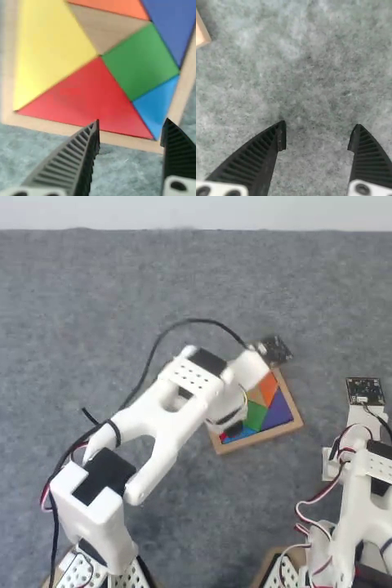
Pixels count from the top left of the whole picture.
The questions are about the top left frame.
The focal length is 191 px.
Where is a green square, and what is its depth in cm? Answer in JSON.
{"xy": [140, 61], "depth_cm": 11.8}
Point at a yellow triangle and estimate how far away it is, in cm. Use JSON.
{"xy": [49, 47], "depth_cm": 11.7}
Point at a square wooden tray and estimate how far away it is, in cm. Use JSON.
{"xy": [195, 63], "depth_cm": 11.7}
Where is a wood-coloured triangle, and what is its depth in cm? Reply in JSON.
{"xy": [102, 27], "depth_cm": 11.3}
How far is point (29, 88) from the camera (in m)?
0.125
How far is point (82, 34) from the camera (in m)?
0.114
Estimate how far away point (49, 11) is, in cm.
11.0
